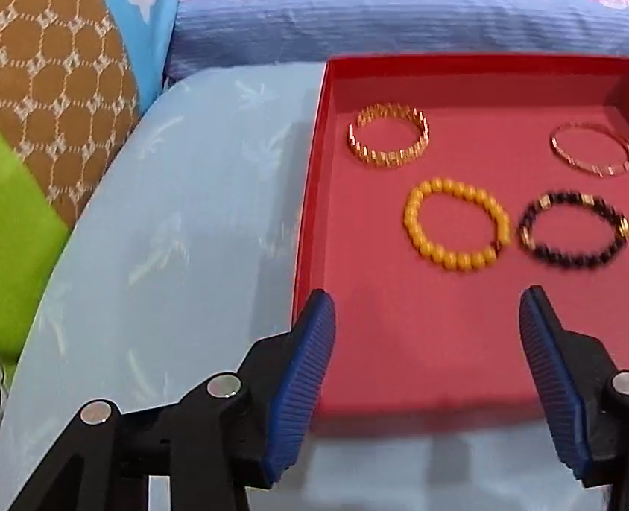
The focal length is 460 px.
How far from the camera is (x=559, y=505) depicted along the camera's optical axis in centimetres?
15.7

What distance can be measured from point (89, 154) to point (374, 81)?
223mm

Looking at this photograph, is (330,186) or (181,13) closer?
(330,186)

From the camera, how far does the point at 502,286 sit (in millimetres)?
225

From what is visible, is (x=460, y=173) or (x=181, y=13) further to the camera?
(x=181, y=13)

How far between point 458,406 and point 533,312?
60 mm

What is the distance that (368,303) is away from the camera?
0.768 ft

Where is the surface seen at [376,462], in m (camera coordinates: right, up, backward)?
(0.022, -0.092, -0.187)

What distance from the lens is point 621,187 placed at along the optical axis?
247mm

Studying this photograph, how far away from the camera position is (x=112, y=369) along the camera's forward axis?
0.763 ft

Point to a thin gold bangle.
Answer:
[591,147]

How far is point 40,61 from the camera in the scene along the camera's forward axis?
26.3cm

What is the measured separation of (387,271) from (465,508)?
0.421 ft

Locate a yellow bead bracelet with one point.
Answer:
(456, 222)

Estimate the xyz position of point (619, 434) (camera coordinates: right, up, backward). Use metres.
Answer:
(0.049, -0.034, -0.062)

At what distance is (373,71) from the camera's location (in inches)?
11.79

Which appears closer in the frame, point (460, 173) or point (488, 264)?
point (488, 264)

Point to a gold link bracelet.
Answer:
(387,133)

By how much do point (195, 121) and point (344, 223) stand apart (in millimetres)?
171

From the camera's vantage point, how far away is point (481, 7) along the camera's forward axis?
36.0 centimetres
